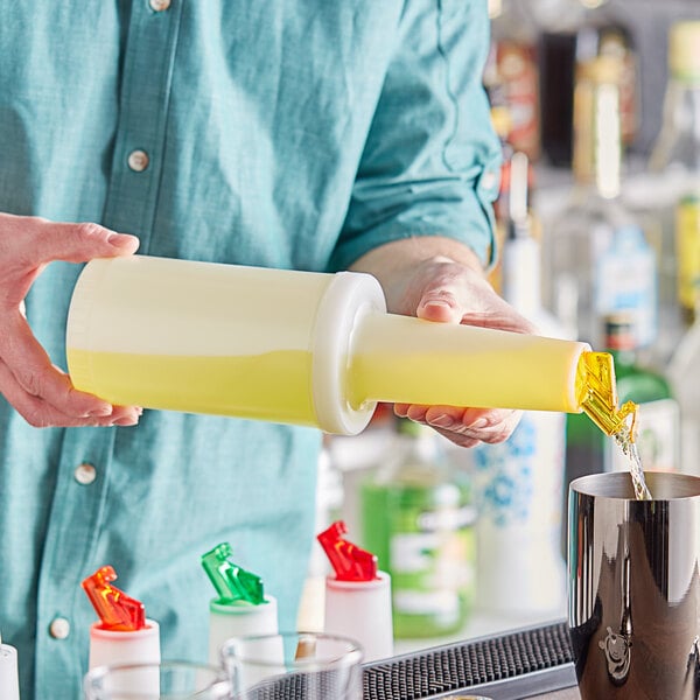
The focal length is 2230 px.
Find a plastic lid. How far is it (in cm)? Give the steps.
Location: (337, 350)
Endpoints: (331, 433), (349, 272)
Size in the image = sqrt((349 - 331)^2 + (433 - 272)^2) = 162 px
True size ≈ 9.8 cm
Distance from the camera = focal length * true size / size in the image = 2230 * 9.8 / 162 = 134.9 cm
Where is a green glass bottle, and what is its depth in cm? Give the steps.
Location: (421, 533)
Endpoints: (405, 419), (435, 636)
Size in the image = sqrt((435 - 405)^2 + (636 - 419)^2) = 219 px
True size ≈ 21.9 cm
Distance from the camera = focal length * true size / size in the image = 2230 * 21.9 / 219 = 223.0 cm
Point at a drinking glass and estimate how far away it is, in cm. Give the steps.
Location: (294, 666)
Endpoints: (223, 664), (361, 669)
Size in the image = sqrt((361 - 223)^2 + (669 - 664)^2) = 138 px
True size ≈ 7.4 cm
Distance from the camera = focal length * true size / size in the image = 2230 * 7.4 / 138 = 119.6 cm
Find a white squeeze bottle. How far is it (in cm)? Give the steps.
Location: (305, 349)
Endpoints: (71, 321), (613, 382)
Size in the image = sqrt((613 - 71)^2 + (382 - 321)^2) = 545 px
True size ≈ 33.6 cm
Distance from the camera = focal length * true size / size in the image = 2230 * 33.6 / 545 = 137.5 cm
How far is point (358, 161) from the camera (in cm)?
184.6
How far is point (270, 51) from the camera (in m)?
1.760
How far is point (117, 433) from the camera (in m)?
1.776
